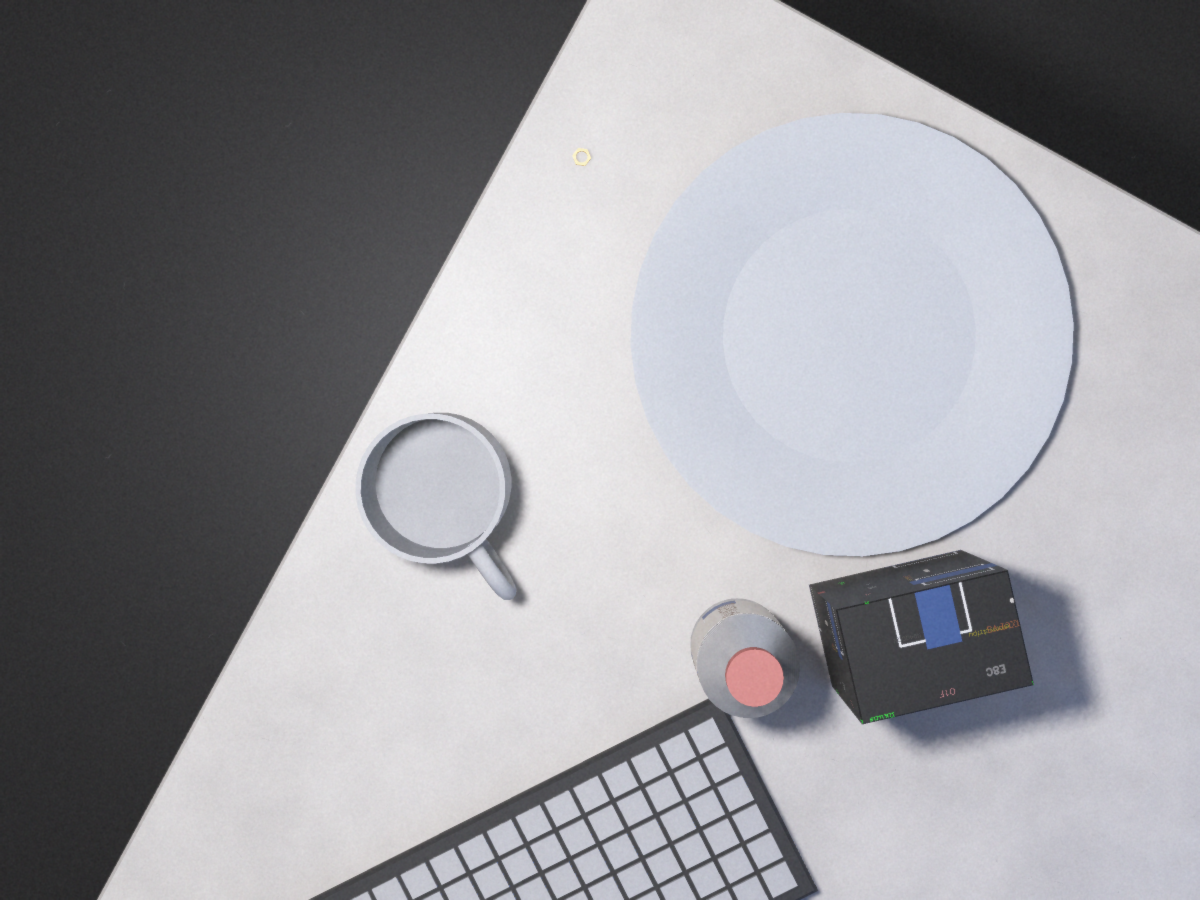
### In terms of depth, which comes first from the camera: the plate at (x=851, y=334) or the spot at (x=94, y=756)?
plate at (x=851, y=334)

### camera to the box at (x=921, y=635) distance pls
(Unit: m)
1.20

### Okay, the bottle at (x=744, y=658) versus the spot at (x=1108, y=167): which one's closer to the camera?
bottle at (x=744, y=658)

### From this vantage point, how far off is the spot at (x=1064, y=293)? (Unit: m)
1.33

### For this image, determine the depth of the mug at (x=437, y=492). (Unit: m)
1.35

